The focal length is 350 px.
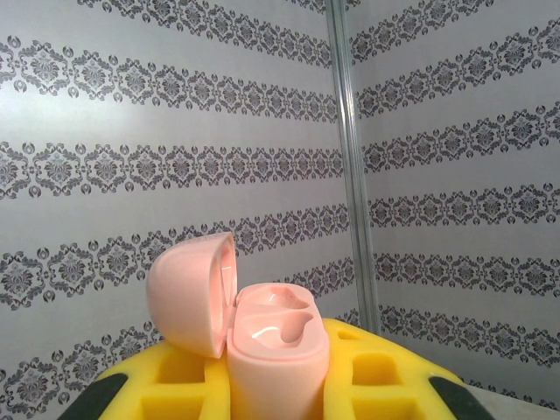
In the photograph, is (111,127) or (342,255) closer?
(111,127)

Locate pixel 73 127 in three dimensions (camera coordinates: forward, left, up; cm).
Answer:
(47.1, 27.6, 11.8)

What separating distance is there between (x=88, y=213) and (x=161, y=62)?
0.897 feet

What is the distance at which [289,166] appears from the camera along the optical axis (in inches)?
29.35

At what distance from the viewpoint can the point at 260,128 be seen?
2.289ft

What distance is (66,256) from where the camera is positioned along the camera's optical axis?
0.46 m

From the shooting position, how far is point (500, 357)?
0.68 metres

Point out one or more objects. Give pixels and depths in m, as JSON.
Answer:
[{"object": "pale pink charging case", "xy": [276, 337], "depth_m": 0.071}]

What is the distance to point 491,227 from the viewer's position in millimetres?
665

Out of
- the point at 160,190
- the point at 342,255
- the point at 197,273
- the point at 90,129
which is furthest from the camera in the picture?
the point at 342,255

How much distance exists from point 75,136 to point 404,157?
649 millimetres

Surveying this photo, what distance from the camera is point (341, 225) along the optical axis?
855mm

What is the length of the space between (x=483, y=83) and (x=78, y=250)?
0.75m

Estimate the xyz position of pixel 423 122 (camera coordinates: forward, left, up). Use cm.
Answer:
(73.8, -32.3, 19.6)

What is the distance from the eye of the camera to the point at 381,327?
2.861ft

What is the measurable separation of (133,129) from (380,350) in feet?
1.76

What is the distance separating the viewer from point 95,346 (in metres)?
0.47

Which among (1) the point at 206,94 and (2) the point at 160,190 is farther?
(1) the point at 206,94
